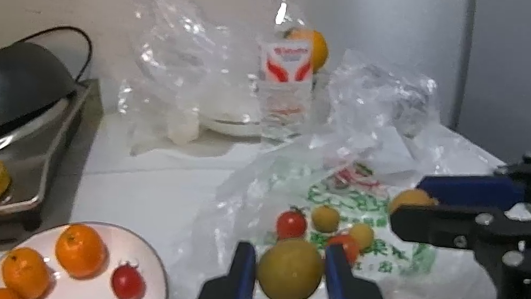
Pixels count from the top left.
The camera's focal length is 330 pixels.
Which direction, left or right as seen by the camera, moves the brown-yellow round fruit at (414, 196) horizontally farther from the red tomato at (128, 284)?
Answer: right
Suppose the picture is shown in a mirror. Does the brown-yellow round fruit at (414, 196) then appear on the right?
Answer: no
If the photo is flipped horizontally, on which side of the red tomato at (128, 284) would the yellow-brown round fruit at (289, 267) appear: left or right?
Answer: left
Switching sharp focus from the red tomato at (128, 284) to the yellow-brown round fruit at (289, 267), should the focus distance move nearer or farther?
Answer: nearer
